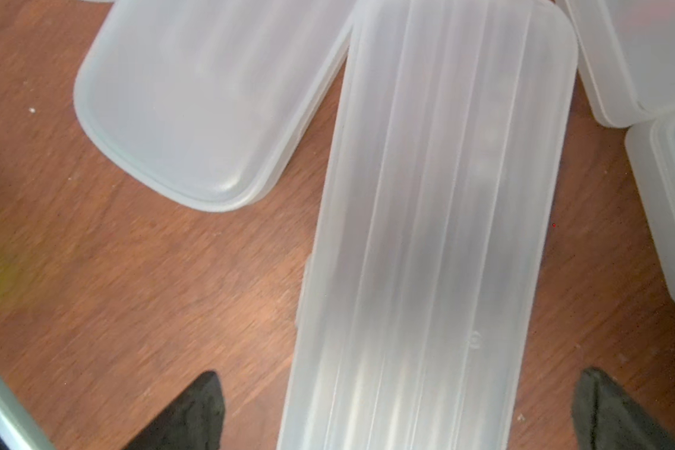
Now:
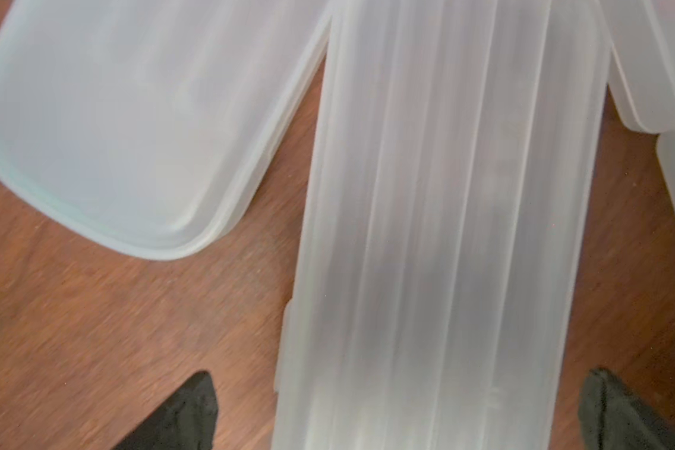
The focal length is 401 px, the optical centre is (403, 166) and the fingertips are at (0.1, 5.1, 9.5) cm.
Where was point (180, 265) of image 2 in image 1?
[225, 220]
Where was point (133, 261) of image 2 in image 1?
[188, 215]
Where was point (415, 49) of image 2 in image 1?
[419, 50]
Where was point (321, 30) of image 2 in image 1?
[344, 34]
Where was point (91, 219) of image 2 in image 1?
[159, 176]
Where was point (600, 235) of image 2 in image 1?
[574, 214]
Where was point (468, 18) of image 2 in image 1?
[462, 29]
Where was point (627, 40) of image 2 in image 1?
[593, 48]
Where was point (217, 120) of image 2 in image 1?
[259, 105]
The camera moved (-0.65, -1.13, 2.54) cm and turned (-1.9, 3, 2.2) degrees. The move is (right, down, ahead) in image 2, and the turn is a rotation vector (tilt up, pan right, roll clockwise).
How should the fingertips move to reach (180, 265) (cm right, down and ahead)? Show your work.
In image 1: (225, 220)
Lens distortion: small
Without the rotation = (225, 220) rotated by (1.9, -3, -2.2) degrees = (202, 215)
Shift in y = 215 - 265 = -50 px
Pixels from centre = 215 - 166 = 49 px
Depth = (focal length * move down - pixels from centre * move ahead) / shift = (401 * (-1.13) - 49 * 2.54) / (-50) = (-453.13 - 124.46) / (-50) = -577.59 / (-50) = 11.6 cm
Right of the camera: about -6.5 cm
Down from the camera: about 2.6 cm
Offset = (right, down, depth) - fingertips = (-6.5, 2.6, 11.6) - (0.1, 5.1, 9.5) = (-6.6, -2.5, 2.1) cm
Between the fingers? no
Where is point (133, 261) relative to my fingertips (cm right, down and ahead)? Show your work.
In image 1: (188, 215)
Lens distortion: small
Without the rotation = (188, 215) rotated by (1.9, -3, -2.2) degrees = (163, 212)
Shift in y = 212 - 261 = -49 px
Pixels from centre = 212 - 166 = 46 px
Depth = (focal length * move down - pixels from centre * move ahead) / shift = (401 * (-1.13) - 46 * 2.54) / (-49) = (-453.13 - 116.84) / (-49) = -569.97 / (-49) = 11.6 cm
Right of the camera = (x - centre x) * depth / focal length = (133 - 403) * 11.6 / 401 = -7.8 cm
Down from the camera = (y - centre y) * depth / focal length = (261 - 166) * 11.6 / 401 = 2.7 cm
Offset = (right, down, depth) - fingertips = (-7.8, 2.7, 11.6) - (0.1, 5.1, 9.5) = (-7.9, -2.4, 2.1) cm
Between the fingers? no
